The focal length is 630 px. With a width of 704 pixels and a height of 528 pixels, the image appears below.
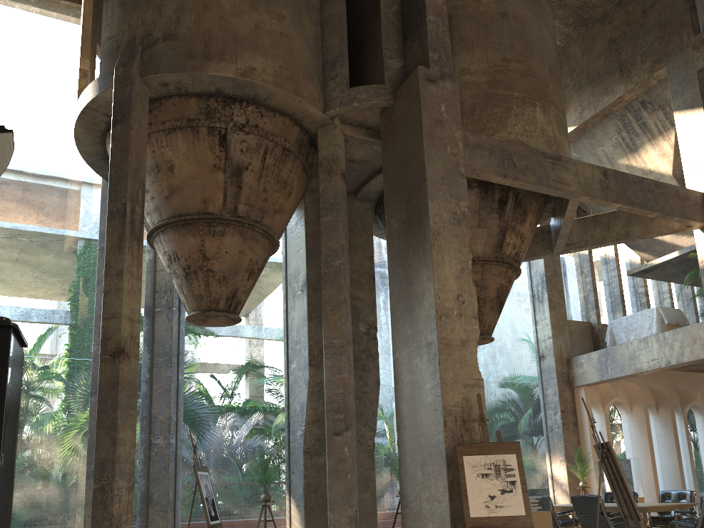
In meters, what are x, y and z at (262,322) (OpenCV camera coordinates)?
(-7.77, 5.09, 53.99)

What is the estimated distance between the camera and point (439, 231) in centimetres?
789

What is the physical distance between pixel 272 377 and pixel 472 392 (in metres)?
39.0

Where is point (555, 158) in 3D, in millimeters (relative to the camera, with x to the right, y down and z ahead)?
(3347, -1699, 10622)

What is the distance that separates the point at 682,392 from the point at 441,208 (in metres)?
12.2

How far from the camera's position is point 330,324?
855 centimetres

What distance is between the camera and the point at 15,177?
43.3 metres

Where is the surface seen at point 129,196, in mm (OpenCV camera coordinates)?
(-2687, -799, 7751)

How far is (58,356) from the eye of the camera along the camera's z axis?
44.3m

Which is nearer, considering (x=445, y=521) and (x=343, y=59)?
(x=445, y=521)

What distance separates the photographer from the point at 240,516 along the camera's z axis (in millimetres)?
37513

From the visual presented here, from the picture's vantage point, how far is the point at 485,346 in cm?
5809

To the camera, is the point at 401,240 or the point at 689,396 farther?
the point at 689,396

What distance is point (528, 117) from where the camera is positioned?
10.8m

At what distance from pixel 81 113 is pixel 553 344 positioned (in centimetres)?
1130

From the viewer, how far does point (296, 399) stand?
1067cm

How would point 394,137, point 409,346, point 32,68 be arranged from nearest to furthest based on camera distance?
point 409,346 → point 394,137 → point 32,68

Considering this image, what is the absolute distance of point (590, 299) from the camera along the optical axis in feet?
53.1

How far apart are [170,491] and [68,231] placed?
38060 millimetres

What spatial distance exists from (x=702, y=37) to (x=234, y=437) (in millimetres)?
36456

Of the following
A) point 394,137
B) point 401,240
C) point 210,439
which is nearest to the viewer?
point 401,240

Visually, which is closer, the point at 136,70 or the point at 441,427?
the point at 441,427

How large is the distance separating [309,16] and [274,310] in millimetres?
17454
